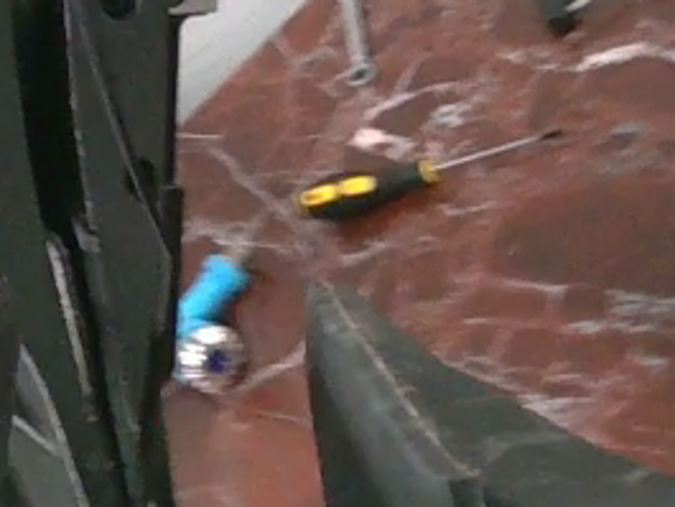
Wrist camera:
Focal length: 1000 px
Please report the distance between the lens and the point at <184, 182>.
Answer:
0.747 m
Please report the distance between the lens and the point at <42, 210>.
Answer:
0.174 m
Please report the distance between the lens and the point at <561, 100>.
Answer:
0.594 m
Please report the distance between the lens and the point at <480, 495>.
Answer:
0.074 m
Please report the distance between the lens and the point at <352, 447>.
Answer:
0.113 m
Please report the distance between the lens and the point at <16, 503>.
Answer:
0.180 m
